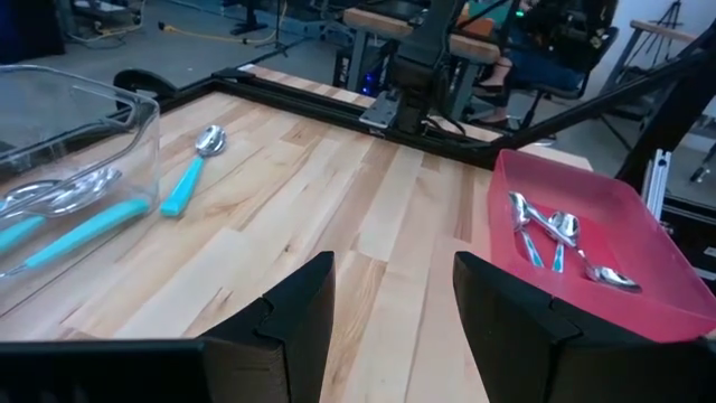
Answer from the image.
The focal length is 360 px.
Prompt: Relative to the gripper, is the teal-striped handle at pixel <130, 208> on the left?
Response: Yes

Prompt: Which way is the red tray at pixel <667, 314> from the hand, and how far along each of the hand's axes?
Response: Right 25.2 centimeters; down 13.8 centimeters; forward 16.2 centimeters

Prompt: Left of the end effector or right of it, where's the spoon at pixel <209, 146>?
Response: Left

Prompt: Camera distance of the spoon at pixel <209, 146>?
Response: About 48.3 centimeters

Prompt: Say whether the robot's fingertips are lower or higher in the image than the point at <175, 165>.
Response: Lower

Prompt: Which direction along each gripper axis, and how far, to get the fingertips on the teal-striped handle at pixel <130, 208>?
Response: Left 23.9 centimeters; down 6.9 centimeters; forward 23.4 centimeters

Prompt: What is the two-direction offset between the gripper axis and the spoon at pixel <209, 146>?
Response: Left 21.5 centimeters; down 3.5 centimeters

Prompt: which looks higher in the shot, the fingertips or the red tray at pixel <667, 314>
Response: The fingertips

